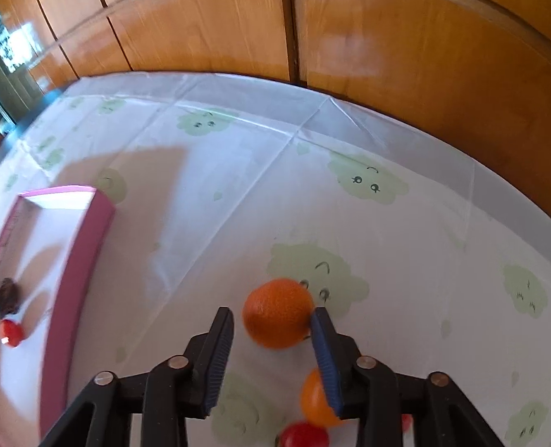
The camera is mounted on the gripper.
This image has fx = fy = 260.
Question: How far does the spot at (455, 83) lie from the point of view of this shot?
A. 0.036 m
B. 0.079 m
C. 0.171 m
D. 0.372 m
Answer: C.

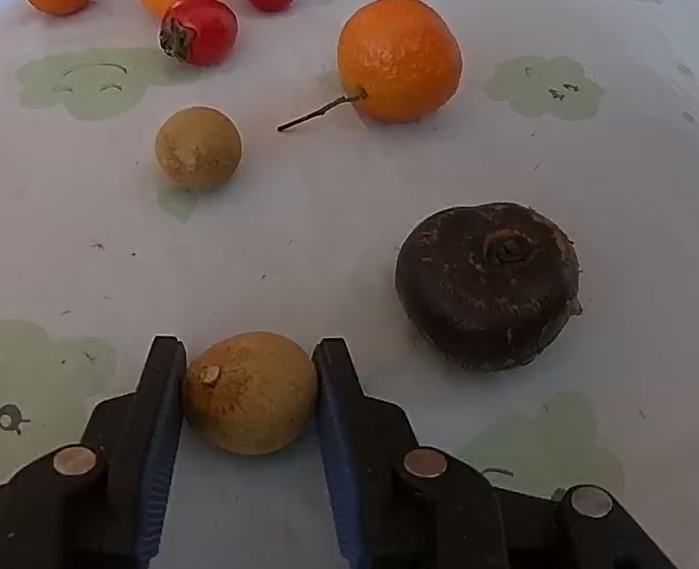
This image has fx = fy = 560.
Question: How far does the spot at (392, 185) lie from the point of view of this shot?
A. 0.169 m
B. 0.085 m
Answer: A.

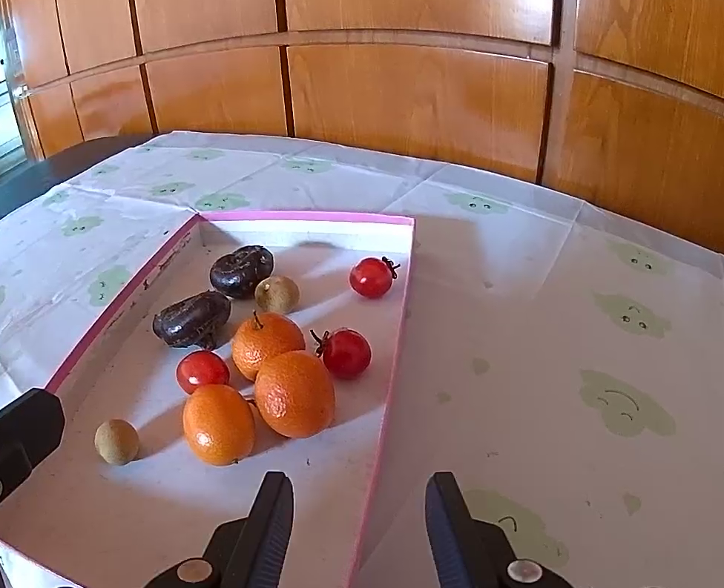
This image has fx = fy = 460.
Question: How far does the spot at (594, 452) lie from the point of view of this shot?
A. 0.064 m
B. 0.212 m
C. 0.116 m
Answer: B.

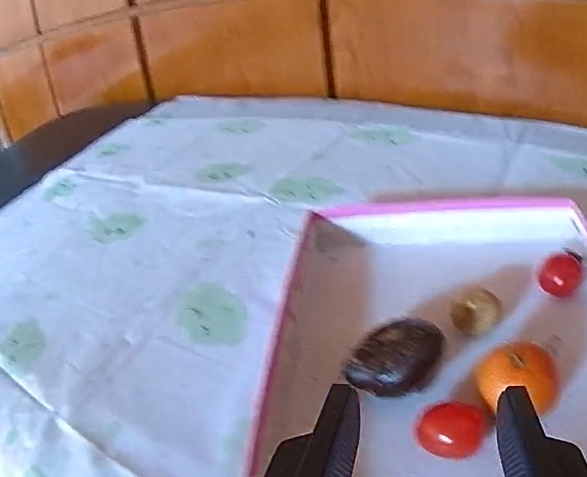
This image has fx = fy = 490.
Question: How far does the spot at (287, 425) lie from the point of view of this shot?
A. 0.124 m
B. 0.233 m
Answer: B.

